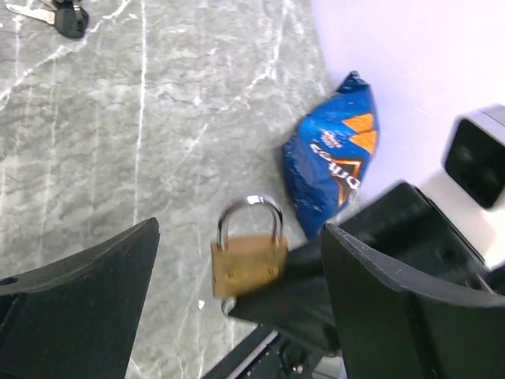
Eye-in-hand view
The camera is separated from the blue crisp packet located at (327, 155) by 507 mm.
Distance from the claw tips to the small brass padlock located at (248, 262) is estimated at 17 mm.
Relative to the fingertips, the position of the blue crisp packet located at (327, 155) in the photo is higher.
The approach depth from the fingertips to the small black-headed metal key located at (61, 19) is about 195 mm.
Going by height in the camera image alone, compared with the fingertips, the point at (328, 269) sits lower.
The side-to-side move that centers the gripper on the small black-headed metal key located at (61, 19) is 158 mm to the left.
